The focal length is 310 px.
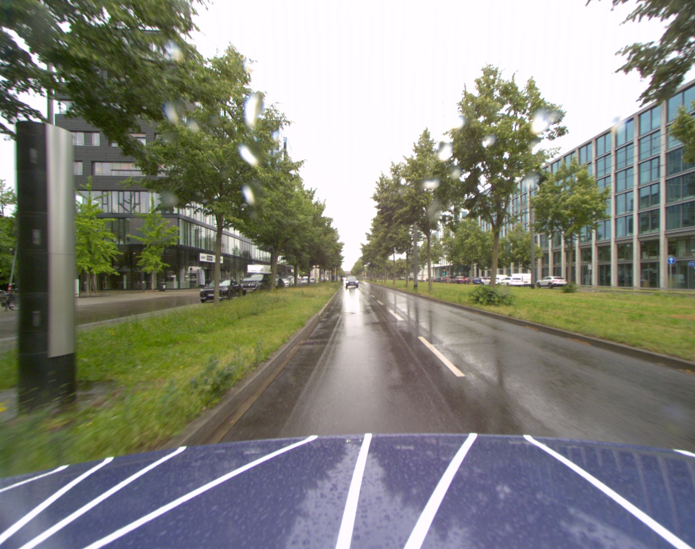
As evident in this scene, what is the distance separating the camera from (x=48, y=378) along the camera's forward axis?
348cm

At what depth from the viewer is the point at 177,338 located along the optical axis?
7428 mm

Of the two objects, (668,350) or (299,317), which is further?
(299,317)

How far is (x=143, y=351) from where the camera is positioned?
6.30m

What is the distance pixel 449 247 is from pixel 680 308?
121 ft

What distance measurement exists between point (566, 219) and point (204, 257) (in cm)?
3816

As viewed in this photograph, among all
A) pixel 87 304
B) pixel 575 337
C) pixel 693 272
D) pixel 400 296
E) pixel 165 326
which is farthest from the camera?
pixel 693 272

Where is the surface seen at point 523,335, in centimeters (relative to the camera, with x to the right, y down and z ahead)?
(493, 172, 833)

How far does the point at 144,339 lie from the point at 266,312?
5149mm

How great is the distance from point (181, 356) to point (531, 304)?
17786mm

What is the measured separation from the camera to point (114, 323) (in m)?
7.48

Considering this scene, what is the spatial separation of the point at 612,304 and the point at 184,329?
2220 centimetres

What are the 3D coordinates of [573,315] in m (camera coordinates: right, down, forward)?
(9.72, 1.75, 12.60)

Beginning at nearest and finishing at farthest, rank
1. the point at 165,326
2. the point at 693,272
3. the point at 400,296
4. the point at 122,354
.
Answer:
the point at 122,354
the point at 165,326
the point at 400,296
the point at 693,272

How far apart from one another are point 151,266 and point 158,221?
4.59 metres

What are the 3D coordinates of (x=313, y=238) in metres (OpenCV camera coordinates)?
(-3.08, -3.35, 29.45)

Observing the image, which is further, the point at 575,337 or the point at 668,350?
the point at 575,337

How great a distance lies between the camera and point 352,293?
149ft

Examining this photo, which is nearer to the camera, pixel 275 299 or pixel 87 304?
pixel 275 299

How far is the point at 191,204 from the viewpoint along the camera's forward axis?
1356cm

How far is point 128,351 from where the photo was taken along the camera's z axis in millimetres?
6362

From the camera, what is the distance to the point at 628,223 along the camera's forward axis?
4325 cm

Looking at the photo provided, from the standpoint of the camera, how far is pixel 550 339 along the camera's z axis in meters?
7.29
